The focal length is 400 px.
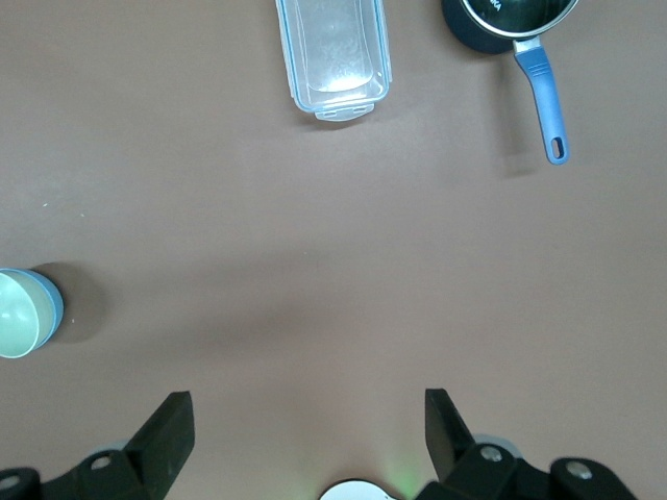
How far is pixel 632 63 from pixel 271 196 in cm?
59.0

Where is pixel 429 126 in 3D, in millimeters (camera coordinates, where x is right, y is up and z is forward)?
(145, 194, 623)

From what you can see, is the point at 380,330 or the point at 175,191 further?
the point at 380,330

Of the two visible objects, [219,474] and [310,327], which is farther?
[219,474]

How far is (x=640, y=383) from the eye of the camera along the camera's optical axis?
704 millimetres

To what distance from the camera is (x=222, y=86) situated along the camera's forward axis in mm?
607

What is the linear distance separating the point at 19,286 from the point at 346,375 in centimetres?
51.8

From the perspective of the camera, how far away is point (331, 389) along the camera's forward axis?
69.3 cm

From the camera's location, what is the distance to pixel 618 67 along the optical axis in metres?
0.611

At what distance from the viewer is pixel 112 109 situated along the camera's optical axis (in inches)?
23.97

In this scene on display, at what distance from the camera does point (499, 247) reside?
0.657 meters

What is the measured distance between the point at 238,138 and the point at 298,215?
15.0 centimetres

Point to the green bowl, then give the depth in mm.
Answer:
(15, 314), 630 mm

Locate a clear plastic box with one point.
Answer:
[334, 52]

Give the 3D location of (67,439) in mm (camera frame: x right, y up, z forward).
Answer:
(-471, -329, 699)

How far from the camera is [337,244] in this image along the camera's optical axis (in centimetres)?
65.0

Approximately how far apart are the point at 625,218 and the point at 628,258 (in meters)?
0.069

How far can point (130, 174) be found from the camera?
626mm

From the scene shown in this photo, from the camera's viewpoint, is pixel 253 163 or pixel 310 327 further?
pixel 310 327

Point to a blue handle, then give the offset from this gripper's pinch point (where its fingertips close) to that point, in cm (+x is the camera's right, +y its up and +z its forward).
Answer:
(540, 86), offset (28.4, 28.0, 37.1)
